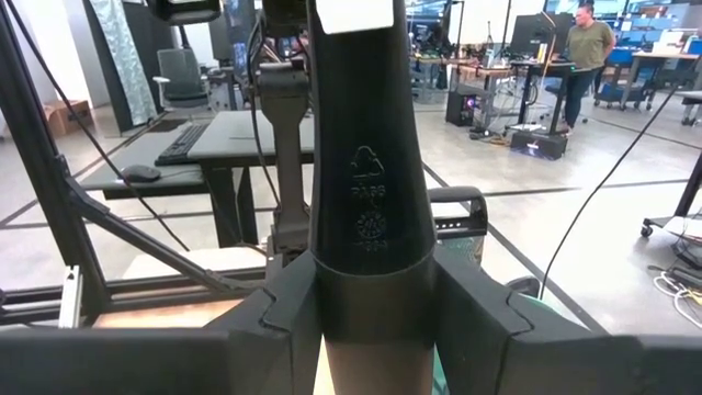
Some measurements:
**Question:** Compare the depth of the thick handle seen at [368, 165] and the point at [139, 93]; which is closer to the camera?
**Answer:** thick handle seen at [368, 165]

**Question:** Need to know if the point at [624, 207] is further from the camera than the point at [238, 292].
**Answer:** yes

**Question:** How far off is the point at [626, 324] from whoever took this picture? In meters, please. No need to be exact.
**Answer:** 1.8

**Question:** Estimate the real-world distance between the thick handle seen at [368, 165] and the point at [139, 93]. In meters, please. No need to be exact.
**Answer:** 5.6

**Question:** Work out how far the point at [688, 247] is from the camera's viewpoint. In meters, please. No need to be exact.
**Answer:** 2.2

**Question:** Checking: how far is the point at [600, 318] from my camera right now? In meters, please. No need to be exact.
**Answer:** 1.8

